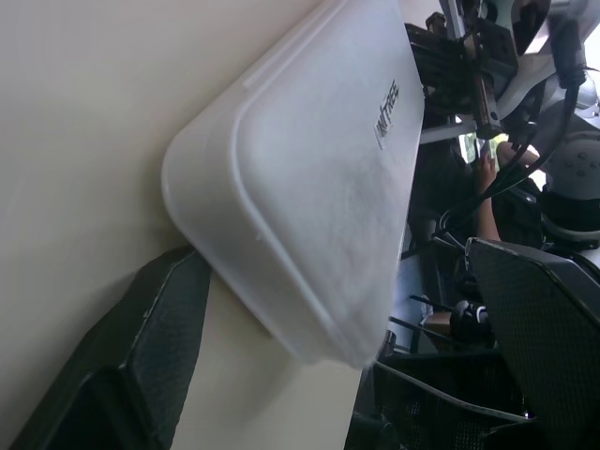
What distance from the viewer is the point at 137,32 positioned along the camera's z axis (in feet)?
0.275

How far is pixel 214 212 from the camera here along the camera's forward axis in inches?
3.10

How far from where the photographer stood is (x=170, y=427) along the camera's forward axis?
0.067m

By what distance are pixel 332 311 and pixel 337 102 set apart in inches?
2.28

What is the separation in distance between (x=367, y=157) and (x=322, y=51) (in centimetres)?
3.5

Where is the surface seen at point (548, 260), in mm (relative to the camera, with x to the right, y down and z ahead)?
(49, 7, 72)

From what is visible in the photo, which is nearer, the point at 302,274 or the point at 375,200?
the point at 302,274

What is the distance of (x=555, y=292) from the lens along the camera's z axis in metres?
0.066

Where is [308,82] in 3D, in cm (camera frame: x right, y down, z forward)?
(0.2, -3.7, 9.5)

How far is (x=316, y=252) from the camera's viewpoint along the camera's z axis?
3.36 inches

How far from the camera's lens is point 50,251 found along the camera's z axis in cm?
6.9

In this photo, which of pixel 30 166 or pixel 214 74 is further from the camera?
pixel 214 74

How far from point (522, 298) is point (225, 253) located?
2.53 inches

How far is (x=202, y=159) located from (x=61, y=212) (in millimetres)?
29

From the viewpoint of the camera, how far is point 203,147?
0.078 metres

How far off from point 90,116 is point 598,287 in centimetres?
10.3

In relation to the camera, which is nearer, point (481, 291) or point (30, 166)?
point (30, 166)

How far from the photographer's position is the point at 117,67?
0.080 m

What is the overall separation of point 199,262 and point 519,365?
0.239ft

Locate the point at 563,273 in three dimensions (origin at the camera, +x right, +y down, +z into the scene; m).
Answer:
(0.049, 0.009, 0.068)

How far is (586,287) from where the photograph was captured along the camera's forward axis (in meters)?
0.064
